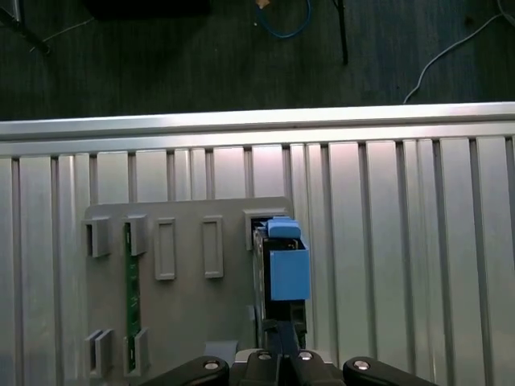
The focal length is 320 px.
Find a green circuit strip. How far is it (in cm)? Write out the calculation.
Position in the image: (131, 260)
Edge pixels: (131, 247), (134, 368)
Apparent size = √((134 − 131)² + (368 − 247)²) = 121 px
Real size ≈ 11.1 cm
Distance from the camera = focal length × real size / apparent size = 320 × 11.1 / 121 = 29.4 cm
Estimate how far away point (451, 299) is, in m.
0.326
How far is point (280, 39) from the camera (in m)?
1.166
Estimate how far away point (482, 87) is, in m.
1.193
